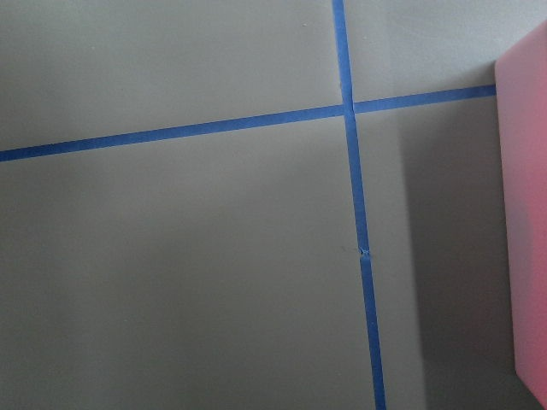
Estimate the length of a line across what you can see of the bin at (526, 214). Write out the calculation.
Physical size ≈ 29.3 cm
Edges: (520, 40), (520, 378)
Size in the image = 378 − 40 = 338 px
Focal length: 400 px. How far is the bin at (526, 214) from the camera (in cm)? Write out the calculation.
Distance = focal length × physical size ÷ size in the image = 400 × 29.3 ÷ 338 = 34.7 cm
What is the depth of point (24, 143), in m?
0.38
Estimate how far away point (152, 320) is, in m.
0.39
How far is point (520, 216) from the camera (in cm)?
33.1
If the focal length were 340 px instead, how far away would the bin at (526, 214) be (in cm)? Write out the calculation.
Distance = focal length × physical size ÷ size in the image = 340 × 29.3 ÷ 338 = 29.5 cm
